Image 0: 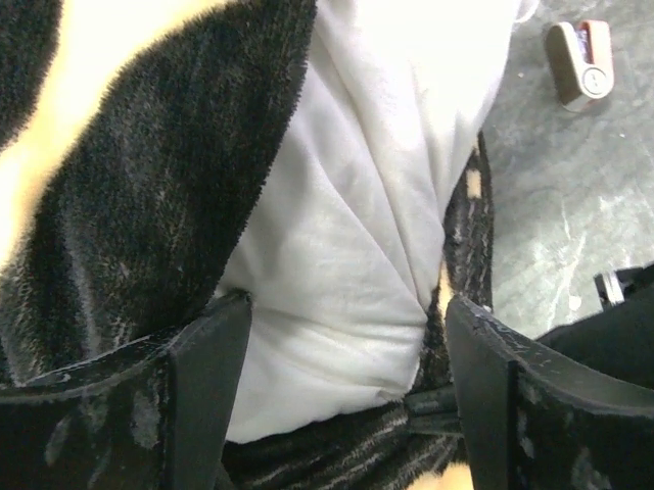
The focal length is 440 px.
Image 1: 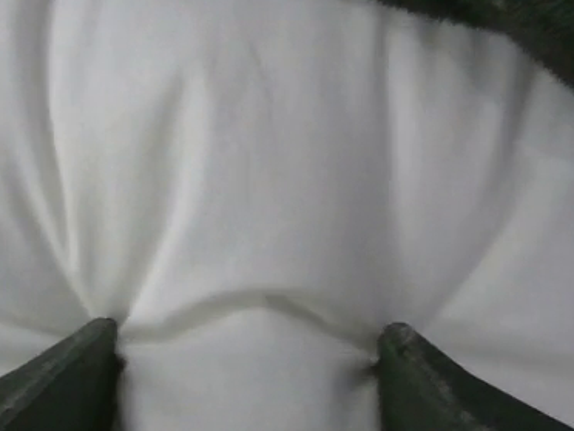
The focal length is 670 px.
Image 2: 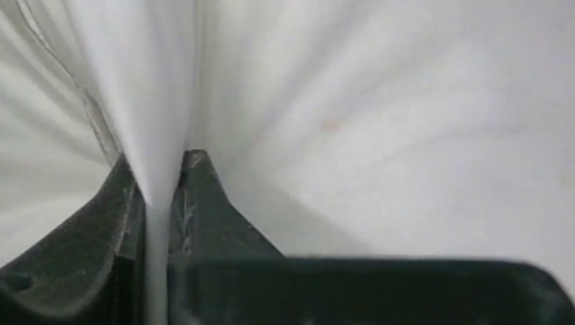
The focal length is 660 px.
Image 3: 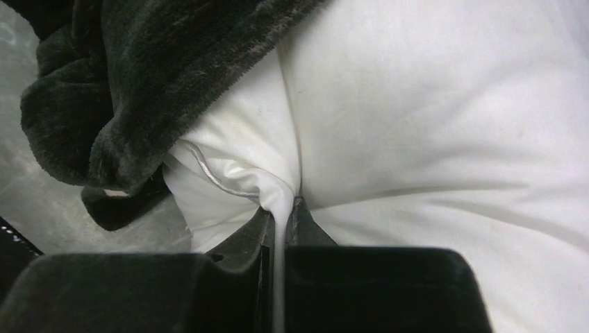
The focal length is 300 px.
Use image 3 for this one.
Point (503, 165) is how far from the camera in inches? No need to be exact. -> Somewhere near 6 inches.
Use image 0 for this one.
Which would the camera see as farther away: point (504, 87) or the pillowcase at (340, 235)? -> Point (504, 87) is the farther one.
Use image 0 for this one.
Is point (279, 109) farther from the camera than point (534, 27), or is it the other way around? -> My answer is point (534, 27).
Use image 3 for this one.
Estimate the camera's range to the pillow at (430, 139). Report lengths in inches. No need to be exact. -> Around 6 inches.
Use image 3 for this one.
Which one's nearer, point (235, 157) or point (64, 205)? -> Point (235, 157), it seems.
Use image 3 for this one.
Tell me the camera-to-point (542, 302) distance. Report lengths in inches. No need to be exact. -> The depth is 5 inches.
